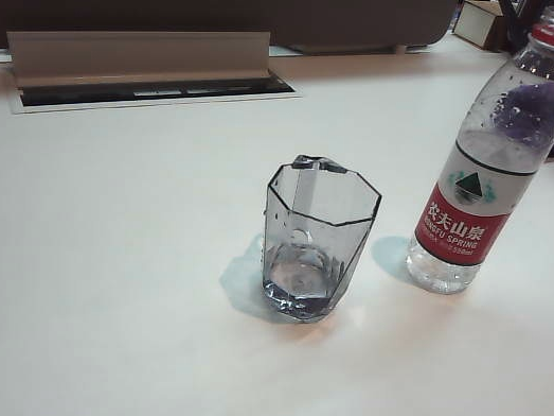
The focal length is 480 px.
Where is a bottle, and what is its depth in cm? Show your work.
Position in the image: (489, 169)
Opposite edges: (459, 127), (538, 170)
Size in the image = sqrt((538 - 459)**2 + (170 - 127)**2) = 90 px
Physical size ~ 6.5 cm
Distance from the camera = focal length * physical size / size in the image = 480 * 6.5 / 90 = 34.7 cm
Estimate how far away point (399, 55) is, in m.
0.95
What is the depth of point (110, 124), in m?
0.57
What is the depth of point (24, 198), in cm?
44.6
